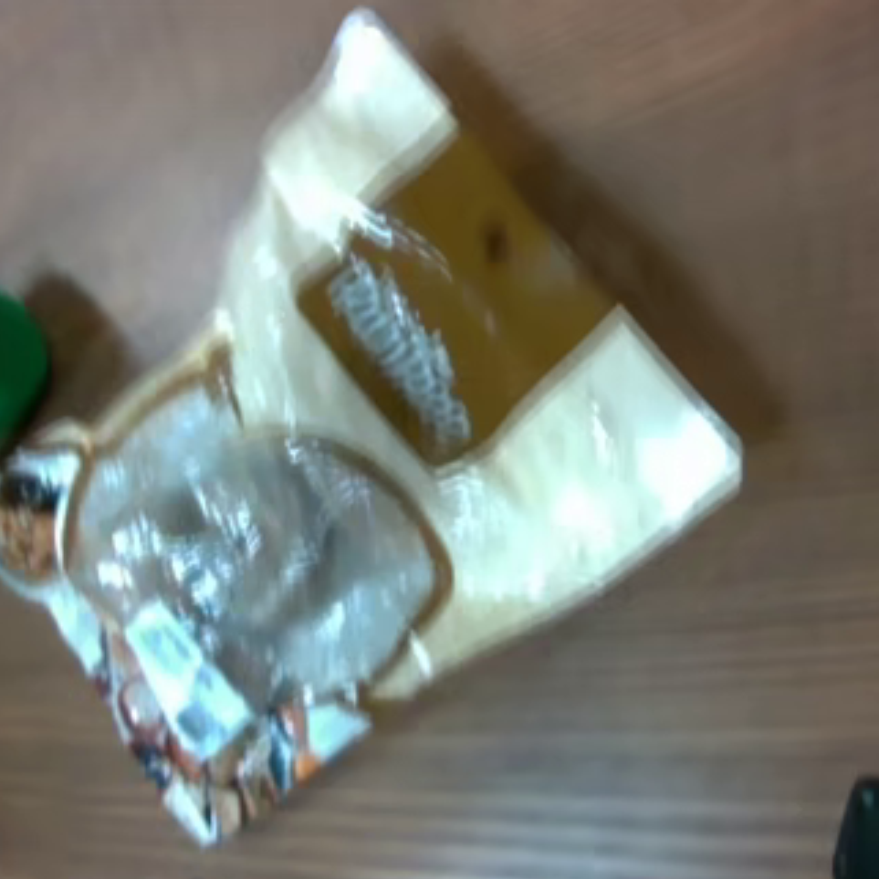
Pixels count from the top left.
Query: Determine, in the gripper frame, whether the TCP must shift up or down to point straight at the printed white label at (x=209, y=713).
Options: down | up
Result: down
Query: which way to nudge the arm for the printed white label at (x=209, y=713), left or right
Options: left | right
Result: left
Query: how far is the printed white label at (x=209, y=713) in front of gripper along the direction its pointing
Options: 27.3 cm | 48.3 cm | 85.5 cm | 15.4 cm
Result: 15.4 cm
